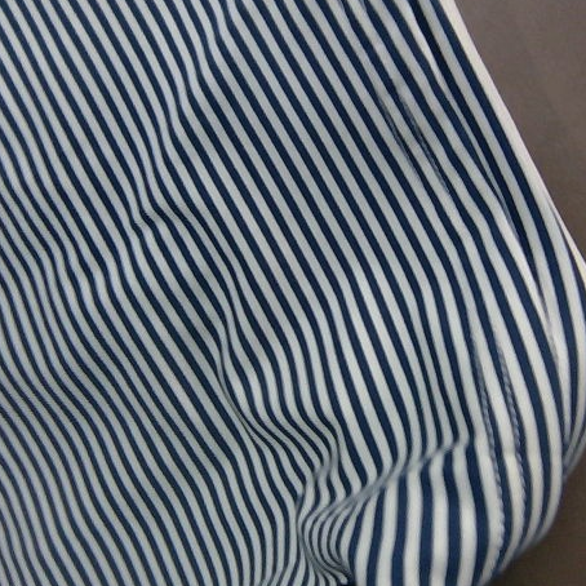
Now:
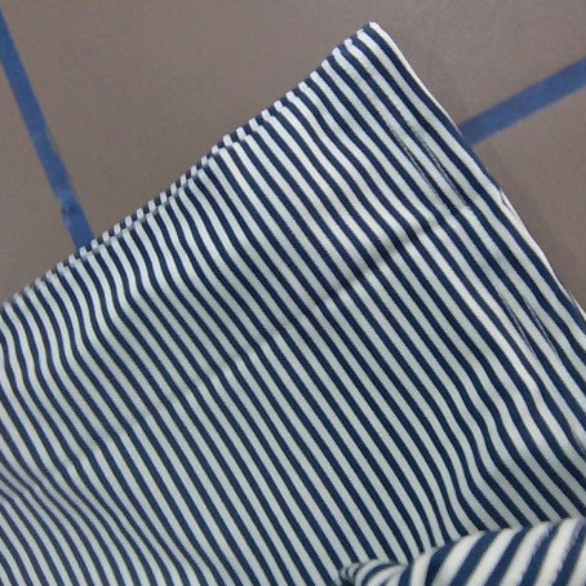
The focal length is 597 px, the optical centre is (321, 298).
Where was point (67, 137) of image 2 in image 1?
out of view
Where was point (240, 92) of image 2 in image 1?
out of view
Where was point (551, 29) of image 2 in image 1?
out of view
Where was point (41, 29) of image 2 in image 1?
out of view
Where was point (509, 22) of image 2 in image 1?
out of view
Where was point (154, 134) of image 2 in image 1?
out of view
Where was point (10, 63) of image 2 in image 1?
out of view
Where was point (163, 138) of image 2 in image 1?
out of view
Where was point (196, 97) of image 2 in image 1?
out of view
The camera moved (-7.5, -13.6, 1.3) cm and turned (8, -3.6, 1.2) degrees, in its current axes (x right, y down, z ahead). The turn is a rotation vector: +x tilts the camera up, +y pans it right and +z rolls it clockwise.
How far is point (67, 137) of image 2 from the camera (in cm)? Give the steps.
Same point in image 1: out of view, so can't triangulate
Depth by eye ≈ 26.1 cm
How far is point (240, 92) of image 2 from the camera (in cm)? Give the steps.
Same point in image 1: out of view, so can't triangulate
Depth by eye ≈ 24.6 cm
